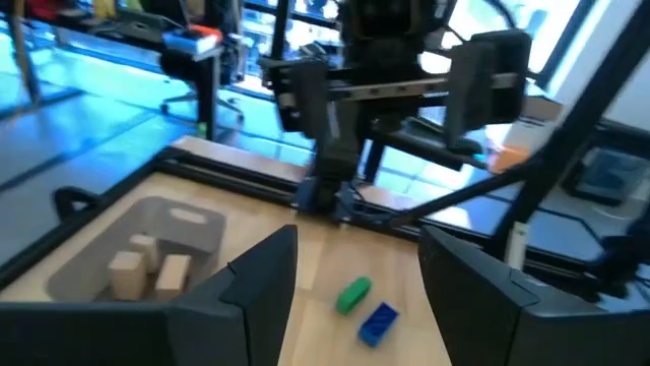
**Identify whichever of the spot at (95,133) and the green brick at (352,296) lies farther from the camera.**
It would be the spot at (95,133).

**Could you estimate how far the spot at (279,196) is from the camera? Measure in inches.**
Approximately 28 inches.

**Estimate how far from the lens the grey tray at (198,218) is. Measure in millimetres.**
Its depth is about 529 millimetres.

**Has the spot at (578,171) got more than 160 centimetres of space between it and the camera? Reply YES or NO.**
YES

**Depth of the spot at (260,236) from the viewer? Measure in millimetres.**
About 621 millimetres from the camera.

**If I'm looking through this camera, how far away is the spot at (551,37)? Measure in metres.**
Maybe 3.08 metres.

